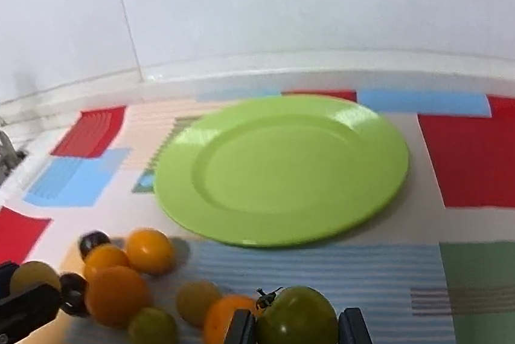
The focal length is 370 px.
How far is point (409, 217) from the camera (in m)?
0.27
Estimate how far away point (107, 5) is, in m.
0.36
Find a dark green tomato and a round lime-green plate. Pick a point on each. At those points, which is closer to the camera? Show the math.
Dark green tomato: at (299, 326), depth ≈ 11.4 cm
Round lime-green plate: at (282, 170), depth ≈ 31.9 cm
Depths: 11.4 < 31.9
Closer to the camera: dark green tomato
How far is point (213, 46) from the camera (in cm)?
40.1
